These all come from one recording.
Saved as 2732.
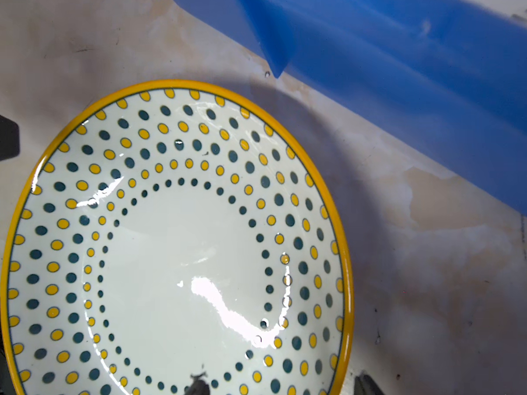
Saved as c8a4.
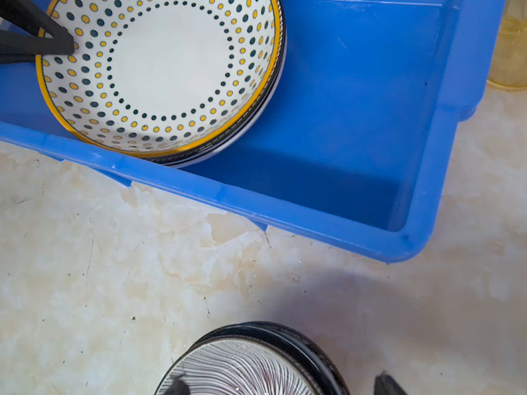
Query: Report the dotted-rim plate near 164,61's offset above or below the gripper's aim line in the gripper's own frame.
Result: up by 90 millimetres
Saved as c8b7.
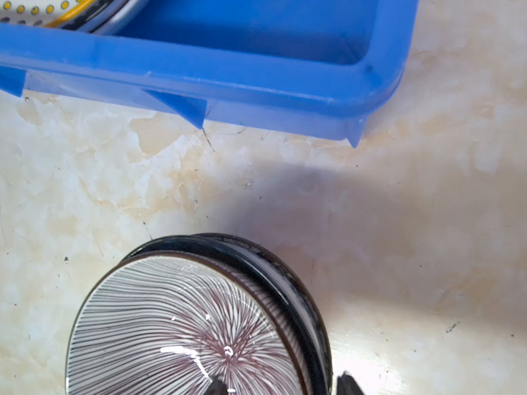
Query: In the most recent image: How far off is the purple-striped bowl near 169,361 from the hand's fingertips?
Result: 85 millimetres
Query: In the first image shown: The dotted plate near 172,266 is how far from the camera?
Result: 186 millimetres
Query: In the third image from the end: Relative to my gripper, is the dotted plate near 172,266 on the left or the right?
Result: left
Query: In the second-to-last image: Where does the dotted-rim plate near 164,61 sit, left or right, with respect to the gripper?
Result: left
